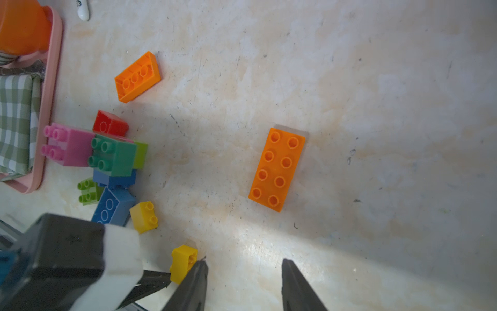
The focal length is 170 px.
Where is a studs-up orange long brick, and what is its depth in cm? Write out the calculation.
Position in the image: (283, 147)
Endpoints: (259, 163), (293, 175)
Apparent span = √((293 − 259)² + (175 − 163)²) = 36 px
Actual span ≈ 3.0 cm
Distance from the camera = focal length × actual span / apparent span = 170 × 3.0 / 36 = 14.2 cm
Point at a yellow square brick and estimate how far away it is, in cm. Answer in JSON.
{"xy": [144, 218], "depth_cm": 19.6}
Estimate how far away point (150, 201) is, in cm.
21.4
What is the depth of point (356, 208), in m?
0.135
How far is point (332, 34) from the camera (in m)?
0.144
